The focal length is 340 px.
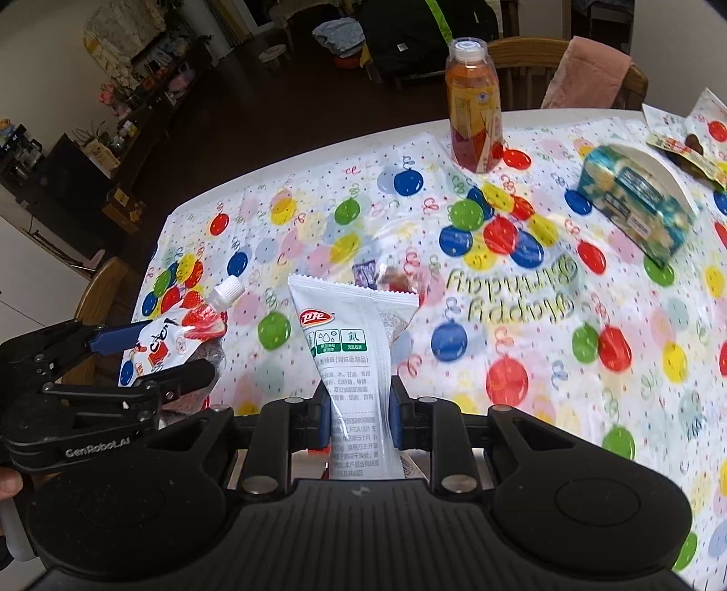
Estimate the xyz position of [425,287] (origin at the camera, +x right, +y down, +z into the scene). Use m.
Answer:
(0.074, -0.019, 0.382)

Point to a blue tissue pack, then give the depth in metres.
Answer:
(636, 200), 0.281 metres

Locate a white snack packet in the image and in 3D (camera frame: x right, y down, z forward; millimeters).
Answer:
(355,328), at (-2, 10, 144)

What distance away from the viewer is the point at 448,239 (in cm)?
40.4

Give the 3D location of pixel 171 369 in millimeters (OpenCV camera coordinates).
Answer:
(-109, 38, 174)

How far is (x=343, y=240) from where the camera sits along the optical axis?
45.1 cm

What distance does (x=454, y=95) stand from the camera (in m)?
0.34

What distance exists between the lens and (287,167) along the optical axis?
559 mm

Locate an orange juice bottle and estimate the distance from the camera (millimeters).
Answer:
(475, 100), 332 millimeters

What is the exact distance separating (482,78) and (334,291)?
1.083ft

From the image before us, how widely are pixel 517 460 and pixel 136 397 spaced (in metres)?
0.17

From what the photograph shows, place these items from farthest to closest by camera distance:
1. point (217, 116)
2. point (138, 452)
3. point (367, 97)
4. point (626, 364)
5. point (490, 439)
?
1. point (217, 116)
2. point (367, 97)
3. point (626, 364)
4. point (490, 439)
5. point (138, 452)

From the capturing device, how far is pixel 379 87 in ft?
6.05

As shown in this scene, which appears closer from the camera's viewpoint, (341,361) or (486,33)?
(341,361)

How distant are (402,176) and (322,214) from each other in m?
0.13

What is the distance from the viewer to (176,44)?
271.3 cm

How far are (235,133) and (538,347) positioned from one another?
243.3 cm

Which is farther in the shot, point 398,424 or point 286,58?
point 286,58

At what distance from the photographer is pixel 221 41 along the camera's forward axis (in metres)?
3.21

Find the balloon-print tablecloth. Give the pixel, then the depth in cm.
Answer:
(523, 355), 32.0 cm

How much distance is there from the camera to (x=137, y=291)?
2.273 feet
